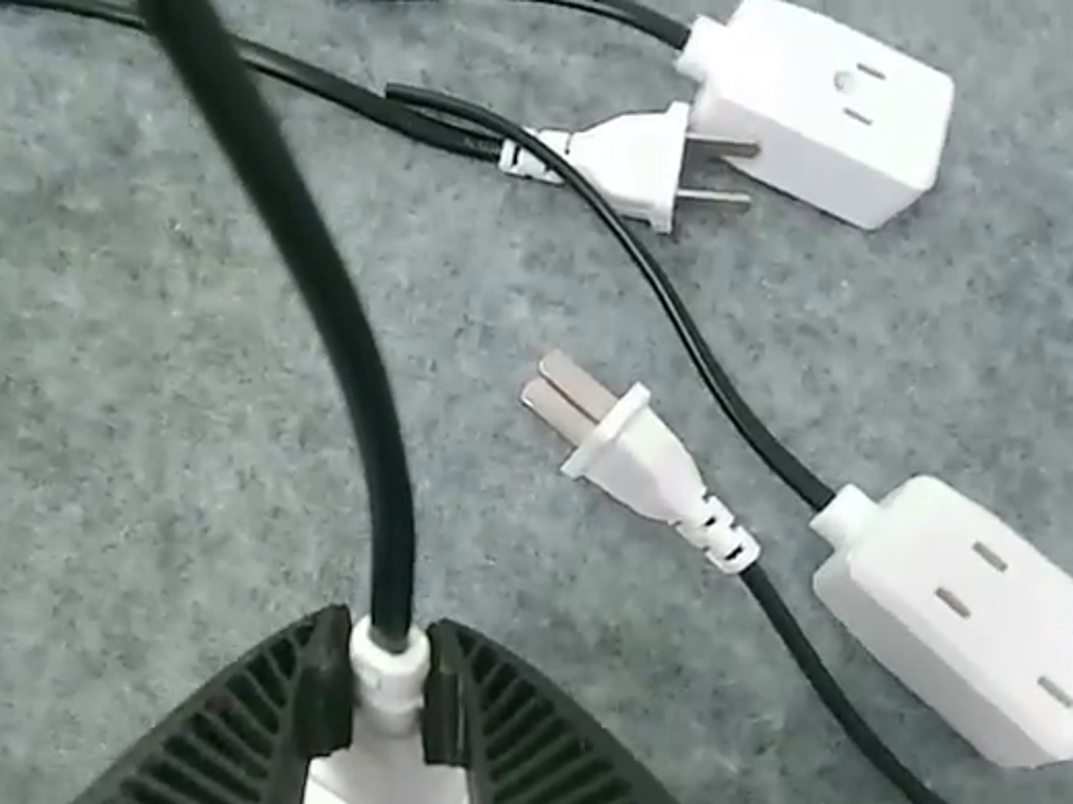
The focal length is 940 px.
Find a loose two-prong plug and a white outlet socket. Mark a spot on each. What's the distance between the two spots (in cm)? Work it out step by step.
Loose two-prong plug: at (633, 457), depth ~ 16.8 cm
White outlet socket: at (964, 623), depth ~ 15.9 cm
Offset in the image plane ~ 6.1 cm
Depth offset = 16.8 - 15.9 = 0.9 cm
Total distance = sqrt(offset in the image plane**2 + depth offset**2) = sqrt(6.1**2 + 0.9**2) = 6.2 cm
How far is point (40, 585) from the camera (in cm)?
17.1
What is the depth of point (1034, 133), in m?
0.206
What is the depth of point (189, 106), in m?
0.197
